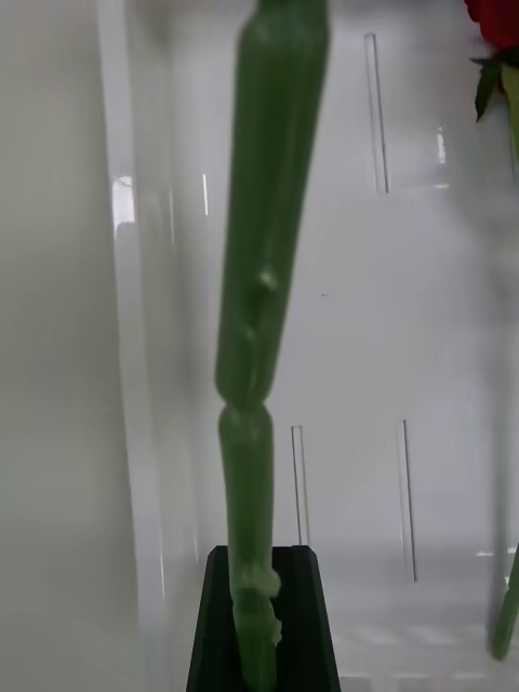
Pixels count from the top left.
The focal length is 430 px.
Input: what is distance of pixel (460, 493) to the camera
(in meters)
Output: 0.188 m, roughly.
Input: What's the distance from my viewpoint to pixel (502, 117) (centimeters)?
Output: Maybe 18.5 cm.
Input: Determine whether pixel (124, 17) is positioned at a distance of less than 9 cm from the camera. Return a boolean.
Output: False
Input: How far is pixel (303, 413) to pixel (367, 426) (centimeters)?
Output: It comes to 2.9 cm.
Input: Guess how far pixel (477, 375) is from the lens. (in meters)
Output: It's about 0.187 m away.
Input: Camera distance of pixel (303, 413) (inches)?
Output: Its depth is about 7.7 in.
